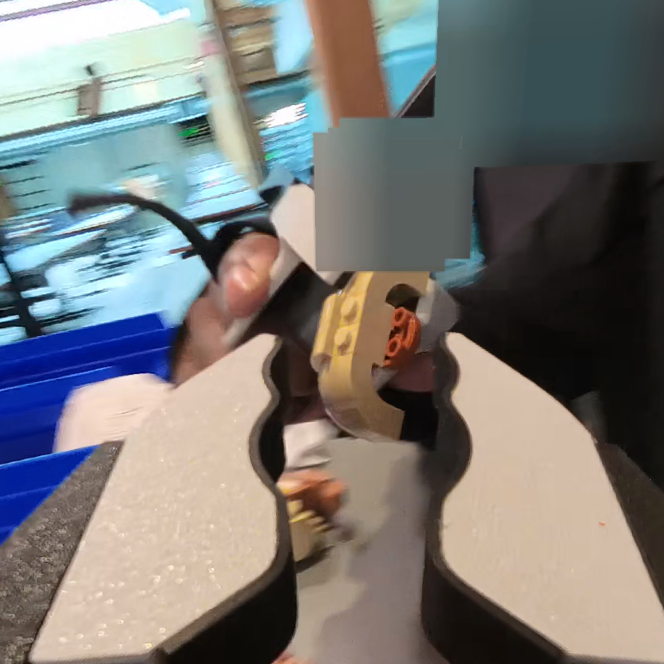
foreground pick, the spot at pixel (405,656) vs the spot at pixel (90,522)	the spot at pixel (90,522)
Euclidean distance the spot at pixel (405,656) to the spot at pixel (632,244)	31.0 centimeters
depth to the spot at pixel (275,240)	20.3 centimeters
